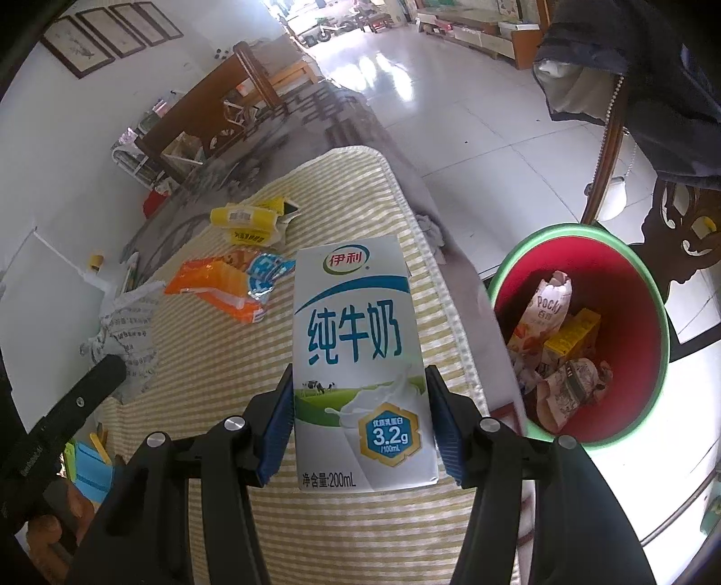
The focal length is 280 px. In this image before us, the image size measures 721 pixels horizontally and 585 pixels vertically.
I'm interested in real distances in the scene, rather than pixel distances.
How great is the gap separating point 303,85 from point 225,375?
1989mm

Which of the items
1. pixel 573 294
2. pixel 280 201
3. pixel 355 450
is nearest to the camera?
pixel 355 450

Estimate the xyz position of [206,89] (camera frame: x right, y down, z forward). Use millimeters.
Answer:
(-390, -539, 456)

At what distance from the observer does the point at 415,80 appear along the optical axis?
5.465 feet

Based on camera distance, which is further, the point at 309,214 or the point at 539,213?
the point at 539,213

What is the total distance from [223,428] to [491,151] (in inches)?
58.74

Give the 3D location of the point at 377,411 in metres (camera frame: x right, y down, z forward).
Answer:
(0.006, 0.038, 0.092)

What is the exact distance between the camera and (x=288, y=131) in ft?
1.404

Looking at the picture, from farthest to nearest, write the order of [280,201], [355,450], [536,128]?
[536,128], [280,201], [355,450]

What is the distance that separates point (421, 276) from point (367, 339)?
0.123 metres

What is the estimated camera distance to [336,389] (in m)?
0.097

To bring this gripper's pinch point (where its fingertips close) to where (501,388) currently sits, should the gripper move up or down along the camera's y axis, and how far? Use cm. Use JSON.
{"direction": "down", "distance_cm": 2.2}

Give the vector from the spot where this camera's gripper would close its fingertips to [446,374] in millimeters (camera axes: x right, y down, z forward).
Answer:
(57, 12, 48)

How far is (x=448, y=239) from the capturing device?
0.246m

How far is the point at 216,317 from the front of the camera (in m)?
0.304

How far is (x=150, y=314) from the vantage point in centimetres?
14.2

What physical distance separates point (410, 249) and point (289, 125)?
15.84 inches

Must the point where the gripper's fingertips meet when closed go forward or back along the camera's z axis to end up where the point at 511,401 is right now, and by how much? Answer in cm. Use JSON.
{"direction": "forward", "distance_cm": 3.7}

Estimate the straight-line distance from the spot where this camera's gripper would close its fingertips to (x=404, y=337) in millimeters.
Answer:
39

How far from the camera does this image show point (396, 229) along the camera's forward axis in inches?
9.40

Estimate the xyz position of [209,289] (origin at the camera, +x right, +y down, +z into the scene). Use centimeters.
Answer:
(-13.9, -1.2, 22.7)

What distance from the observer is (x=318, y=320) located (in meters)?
0.111

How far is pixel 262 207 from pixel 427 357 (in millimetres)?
229

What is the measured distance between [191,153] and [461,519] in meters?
1.427

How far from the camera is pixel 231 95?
497mm

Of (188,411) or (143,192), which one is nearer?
(188,411)

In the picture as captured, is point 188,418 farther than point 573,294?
No
